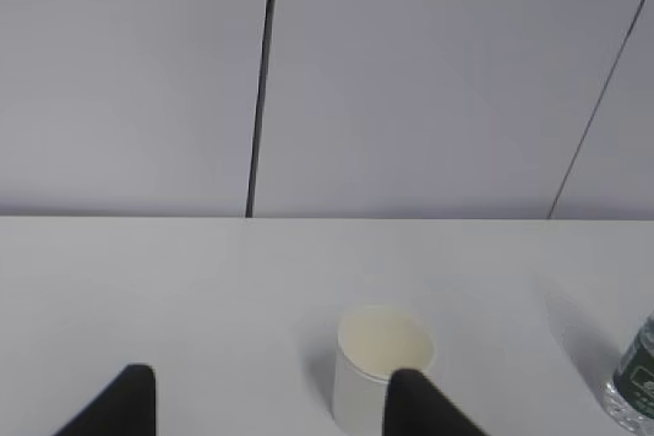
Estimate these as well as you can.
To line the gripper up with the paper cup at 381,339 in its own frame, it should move 86 mm right and 175 mm down.
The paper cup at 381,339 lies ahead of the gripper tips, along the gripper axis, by 313 mm.
